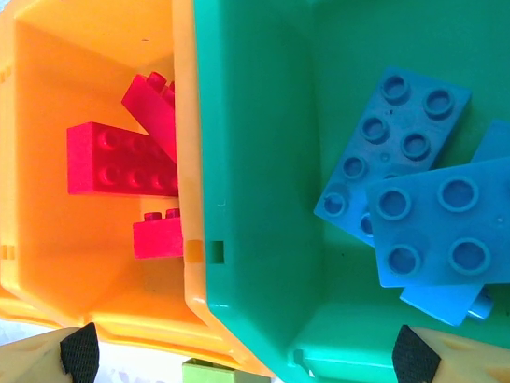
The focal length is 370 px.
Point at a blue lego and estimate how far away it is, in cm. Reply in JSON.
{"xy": [408, 120], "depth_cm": 13.3}
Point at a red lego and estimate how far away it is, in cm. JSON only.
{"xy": [114, 161], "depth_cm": 17.1}
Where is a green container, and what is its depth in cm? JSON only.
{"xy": [294, 51], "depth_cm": 15.3}
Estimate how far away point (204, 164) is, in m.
0.110
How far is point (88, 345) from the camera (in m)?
0.090
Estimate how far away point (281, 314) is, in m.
0.127
